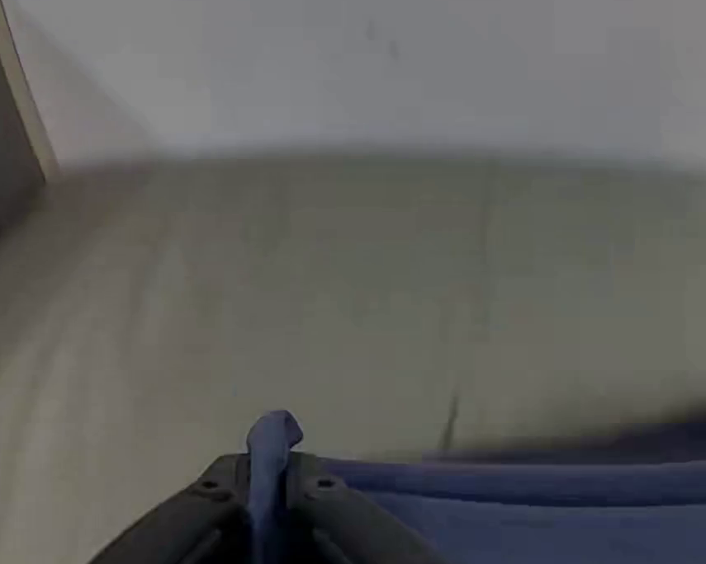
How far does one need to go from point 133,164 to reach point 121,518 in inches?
21.63

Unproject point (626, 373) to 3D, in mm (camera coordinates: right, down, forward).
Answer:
(222, 73, 338)

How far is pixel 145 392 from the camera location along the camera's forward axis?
0.331 meters

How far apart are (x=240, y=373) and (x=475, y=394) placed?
17.6cm

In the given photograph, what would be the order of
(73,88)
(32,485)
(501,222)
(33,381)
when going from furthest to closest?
1. (73,88)
2. (501,222)
3. (33,381)
4. (32,485)

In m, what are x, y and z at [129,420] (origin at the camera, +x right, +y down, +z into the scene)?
(-0.163, 0.106, 0.312)

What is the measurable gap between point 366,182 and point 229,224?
0.570 ft

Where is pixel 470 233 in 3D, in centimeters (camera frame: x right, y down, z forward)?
(12.2, -4.9, 47.8)

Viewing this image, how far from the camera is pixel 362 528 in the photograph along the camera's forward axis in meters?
0.078

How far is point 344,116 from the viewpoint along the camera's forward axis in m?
0.646

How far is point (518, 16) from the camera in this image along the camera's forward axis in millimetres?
532

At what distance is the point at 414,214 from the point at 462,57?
25.1 cm

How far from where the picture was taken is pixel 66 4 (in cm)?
52.6

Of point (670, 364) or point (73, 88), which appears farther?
point (73, 88)

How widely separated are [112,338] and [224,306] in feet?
0.345

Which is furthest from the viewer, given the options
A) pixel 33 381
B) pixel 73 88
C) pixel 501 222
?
pixel 73 88

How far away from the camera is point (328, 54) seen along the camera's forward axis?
23.12 inches

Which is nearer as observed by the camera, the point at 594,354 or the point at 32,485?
the point at 32,485

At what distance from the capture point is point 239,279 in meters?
0.432

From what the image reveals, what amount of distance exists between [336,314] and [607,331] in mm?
236

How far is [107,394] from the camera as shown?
1.075 feet

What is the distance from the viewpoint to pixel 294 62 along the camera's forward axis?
596mm

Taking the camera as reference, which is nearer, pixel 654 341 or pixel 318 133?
pixel 654 341
